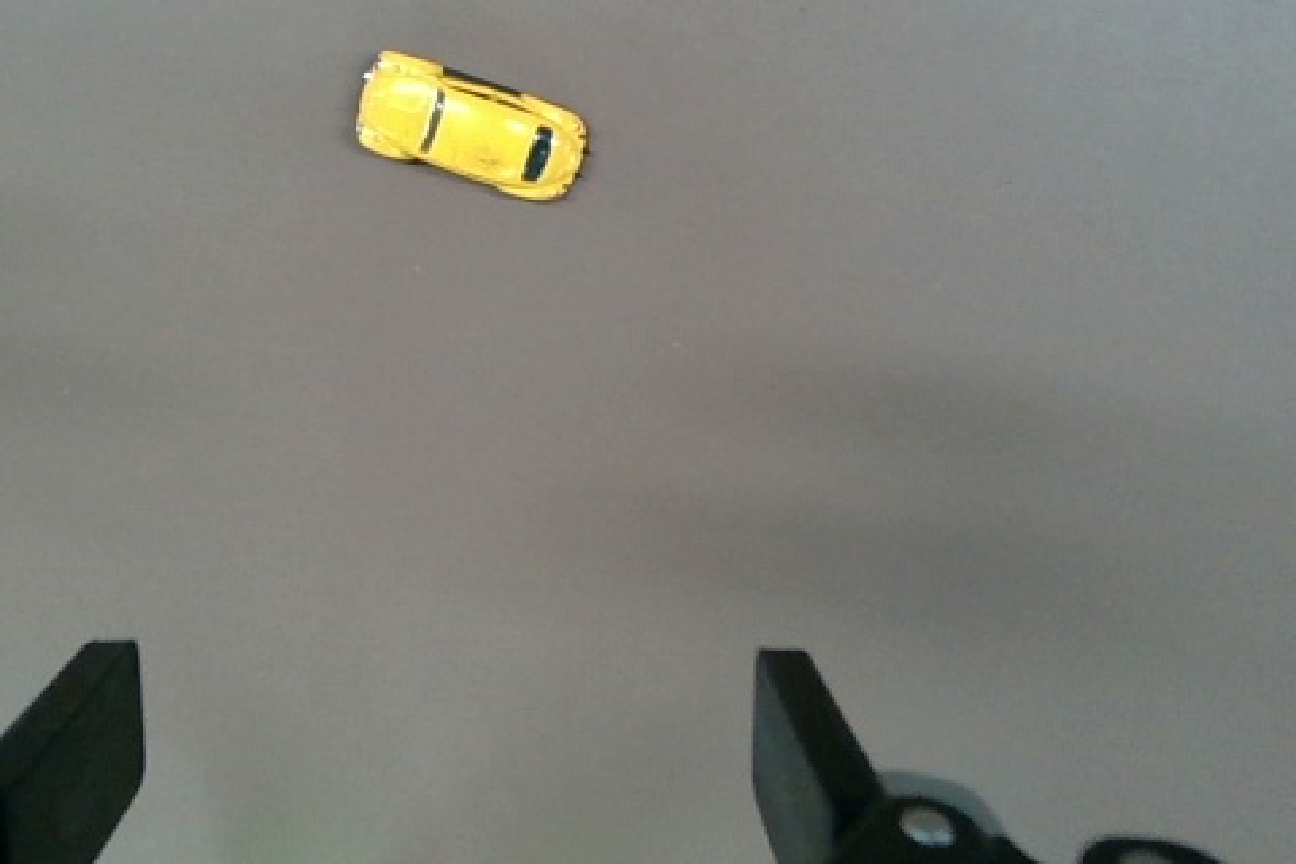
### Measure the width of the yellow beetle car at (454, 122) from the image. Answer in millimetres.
44 mm

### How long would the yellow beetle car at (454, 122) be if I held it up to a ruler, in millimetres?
106 mm

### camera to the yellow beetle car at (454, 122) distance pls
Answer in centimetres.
47.3 cm

